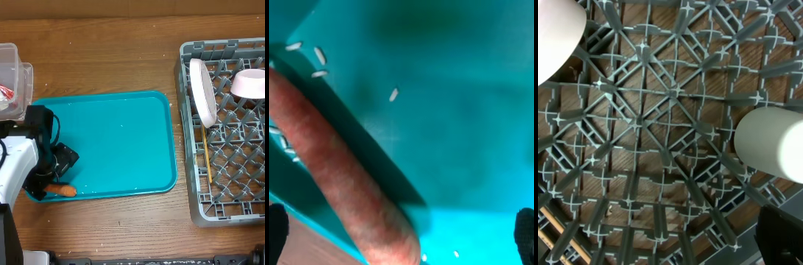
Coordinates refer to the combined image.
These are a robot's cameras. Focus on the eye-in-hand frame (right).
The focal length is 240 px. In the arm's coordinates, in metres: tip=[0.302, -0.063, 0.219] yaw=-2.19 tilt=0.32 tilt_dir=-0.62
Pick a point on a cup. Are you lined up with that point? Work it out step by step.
Cup: at (789, 143)
Going straight down, the gripper lands at: (643, 139)
Gap right in the image ≈ 0.126 m
Gap up in the image ≈ 0.013 m
Image right, in the arm's axes = (cos(yaw), sin(yaw)) = (cos(-2.19), sin(-2.19)) = (-0.580, -0.814)
Image up, in the arm's axes = (-sin(yaw), cos(yaw)) = (0.814, -0.580)
Move = gap right · image right + gap up · image up = 0.126 · (-0.580, -0.814) + 0.013 · (0.814, -0.580) = (-0.062, -0.110) m
Target = tip + move = (0.302, -0.063) + (-0.062, -0.110) = (0.240, -0.173) m
Distance to move = √((-0.062)² + (-0.110)²) = 0.126 m
Lined up (within 0.02 m)? 0.126 ≥ 0.02, so no
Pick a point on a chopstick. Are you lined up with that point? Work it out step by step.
Chopstick: at (558, 225)
Going straight down, the gripper lands at: (643, 139)
Gap right in the image ≈ -0.111 m
Gap up in the image ≈ -0.111 m
Image right, in the arm's axes = (cos(yaw), sin(yaw)) = (cos(-2.19), sin(-2.19)) = (-0.580, -0.814)
Image up, in the arm's axes = (-sin(yaw), cos(yaw)) = (0.814, -0.580)
Move = gap right · image right + gap up · image up = -0.111 · (-0.580, -0.814) + (-0.111) · (0.814, -0.580) = (-0.026, 0.155) m
Target = tip + move = (0.302, -0.063) + (-0.026, 0.155) = (0.276, 0.092) m
Distance to move = √((-0.026)² + 0.155²) = 0.157 m
Lined up (within 0.02 m)? 0.157 ≥ 0.02, so no
